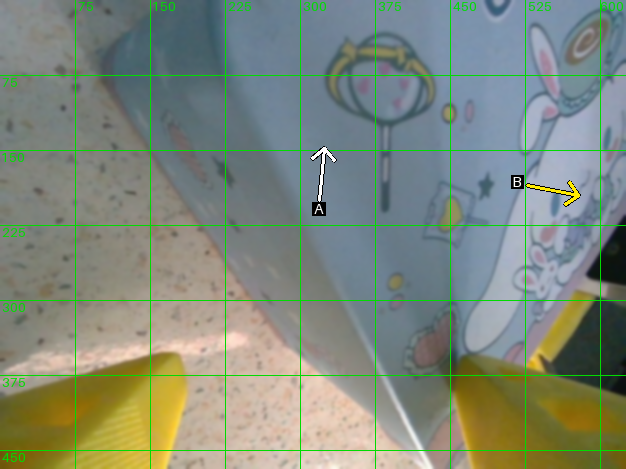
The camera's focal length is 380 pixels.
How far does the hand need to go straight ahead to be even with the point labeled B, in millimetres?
Approximately 40 mm.

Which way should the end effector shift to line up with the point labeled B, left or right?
Right.

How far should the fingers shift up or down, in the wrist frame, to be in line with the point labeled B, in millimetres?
Up by 32 mm.

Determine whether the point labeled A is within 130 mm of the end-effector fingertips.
Yes.

